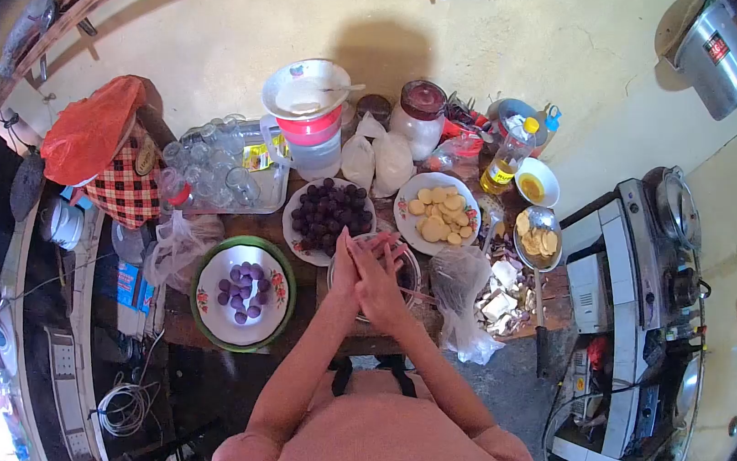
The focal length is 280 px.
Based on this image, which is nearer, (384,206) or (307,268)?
(307,268)

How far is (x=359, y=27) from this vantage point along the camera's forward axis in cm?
45.9

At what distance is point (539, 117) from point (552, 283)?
0.47m

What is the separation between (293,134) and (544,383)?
1.80 m

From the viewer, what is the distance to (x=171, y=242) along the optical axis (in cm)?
51.1

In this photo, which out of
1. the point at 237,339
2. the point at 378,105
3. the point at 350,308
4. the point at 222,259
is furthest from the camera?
the point at 378,105

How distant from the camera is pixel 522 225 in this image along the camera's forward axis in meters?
0.61

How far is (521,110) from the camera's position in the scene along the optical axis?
624 millimetres

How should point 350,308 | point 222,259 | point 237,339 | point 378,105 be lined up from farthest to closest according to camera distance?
point 378,105 > point 222,259 > point 237,339 > point 350,308

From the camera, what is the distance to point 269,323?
21.09 inches

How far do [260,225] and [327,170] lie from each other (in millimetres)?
214

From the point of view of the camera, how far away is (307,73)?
475 mm

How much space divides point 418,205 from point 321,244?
24.8 cm

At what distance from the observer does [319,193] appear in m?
0.65

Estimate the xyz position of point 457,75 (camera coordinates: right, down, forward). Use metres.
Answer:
(0.215, -0.368, 0.574)

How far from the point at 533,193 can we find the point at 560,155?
31.1 centimetres

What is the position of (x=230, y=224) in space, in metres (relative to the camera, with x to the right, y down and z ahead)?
(-0.358, -0.016, 0.670)

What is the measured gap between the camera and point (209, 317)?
0.51 metres

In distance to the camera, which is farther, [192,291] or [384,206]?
[384,206]

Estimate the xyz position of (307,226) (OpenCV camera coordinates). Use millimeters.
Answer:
(-140, -10, 637)

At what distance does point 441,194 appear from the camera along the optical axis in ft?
2.14

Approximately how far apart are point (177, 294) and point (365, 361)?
0.95m
